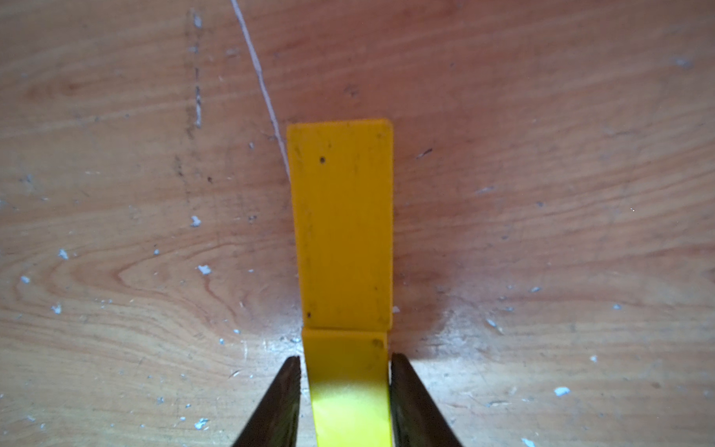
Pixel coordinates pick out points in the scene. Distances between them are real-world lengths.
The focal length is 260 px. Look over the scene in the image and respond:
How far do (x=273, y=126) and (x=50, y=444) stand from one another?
0.686 feet

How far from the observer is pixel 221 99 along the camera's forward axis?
0.086m

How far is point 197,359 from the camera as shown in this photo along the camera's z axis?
0.374 feet

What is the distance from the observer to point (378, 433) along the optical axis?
0.294ft

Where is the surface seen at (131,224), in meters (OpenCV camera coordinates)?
(-0.090, 0.000, 0.101)

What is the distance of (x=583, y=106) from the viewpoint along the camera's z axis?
0.077 m

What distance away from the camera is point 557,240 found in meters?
0.086

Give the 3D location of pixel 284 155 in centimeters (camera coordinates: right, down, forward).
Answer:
(-2.5, -2.1, 8.8)

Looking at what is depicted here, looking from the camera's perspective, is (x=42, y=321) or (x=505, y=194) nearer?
(x=505, y=194)

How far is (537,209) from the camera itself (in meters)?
0.085

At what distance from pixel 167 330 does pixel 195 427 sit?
0.050 metres

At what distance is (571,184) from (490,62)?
1.65 inches

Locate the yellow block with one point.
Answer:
[341,226]

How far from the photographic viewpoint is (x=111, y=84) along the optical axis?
0.289 ft

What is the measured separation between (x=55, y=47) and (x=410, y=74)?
4.81 inches

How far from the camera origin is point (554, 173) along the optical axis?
82mm

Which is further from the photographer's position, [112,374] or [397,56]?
[112,374]

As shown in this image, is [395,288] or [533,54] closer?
[533,54]
